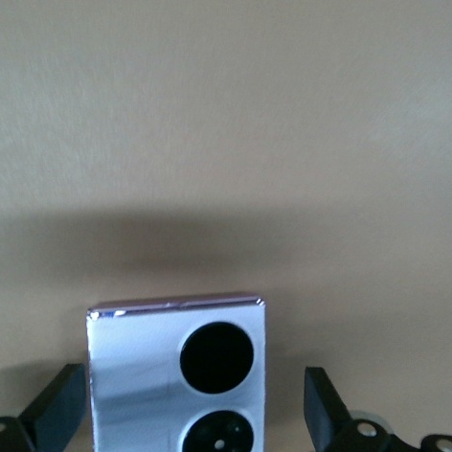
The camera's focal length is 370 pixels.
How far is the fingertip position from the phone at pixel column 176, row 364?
0.020 metres.
